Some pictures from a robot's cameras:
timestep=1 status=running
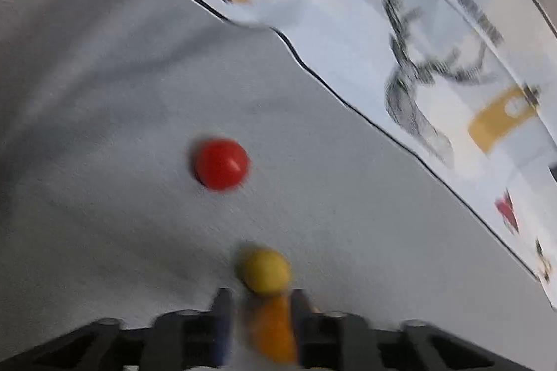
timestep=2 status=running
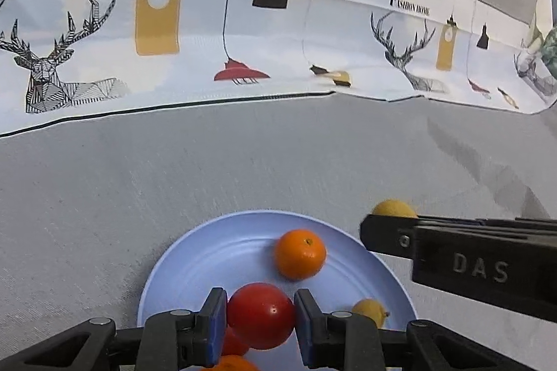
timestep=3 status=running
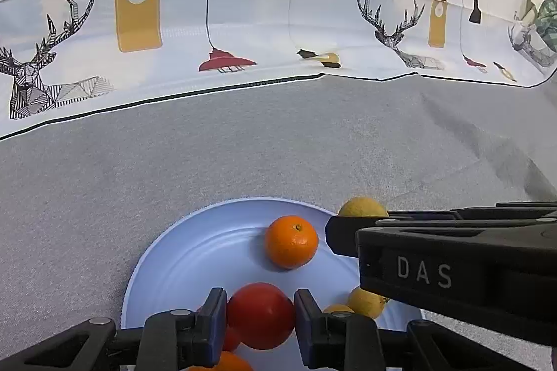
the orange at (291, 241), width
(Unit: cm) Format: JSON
{"value_cm": 4.0}
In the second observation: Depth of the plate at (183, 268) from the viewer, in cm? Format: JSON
{"value_cm": 25.8}
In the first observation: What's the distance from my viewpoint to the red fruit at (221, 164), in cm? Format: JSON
{"value_cm": 20.7}
